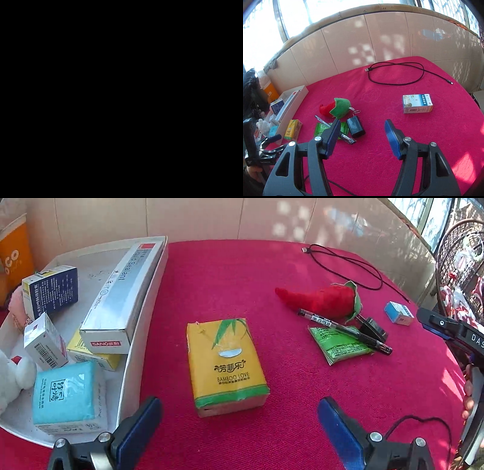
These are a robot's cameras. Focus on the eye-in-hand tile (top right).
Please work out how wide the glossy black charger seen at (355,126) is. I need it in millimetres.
About 28mm
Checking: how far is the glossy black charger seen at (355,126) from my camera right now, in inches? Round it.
About 7in
